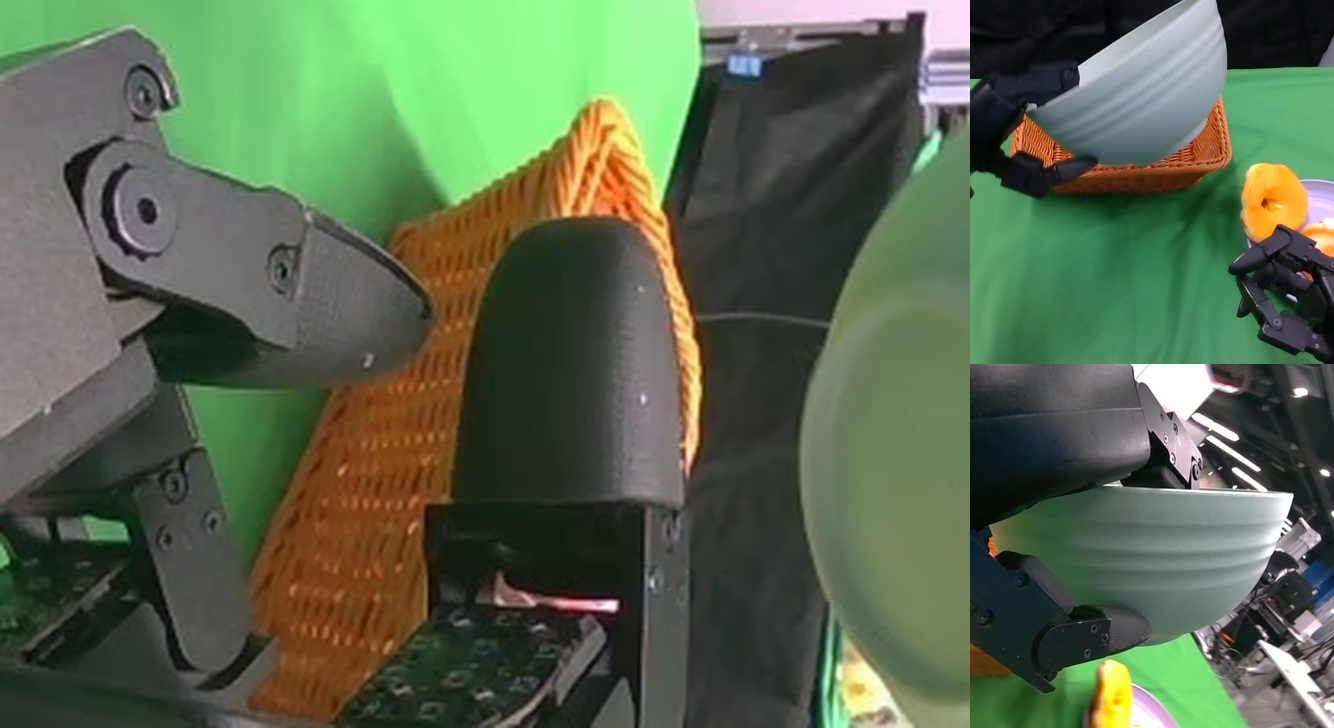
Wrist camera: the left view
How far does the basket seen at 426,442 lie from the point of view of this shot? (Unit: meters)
0.373
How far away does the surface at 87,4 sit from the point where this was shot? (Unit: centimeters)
32.8
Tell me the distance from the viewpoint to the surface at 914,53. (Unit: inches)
46.7
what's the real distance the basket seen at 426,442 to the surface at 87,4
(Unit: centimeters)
14.8
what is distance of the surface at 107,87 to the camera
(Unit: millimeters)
114
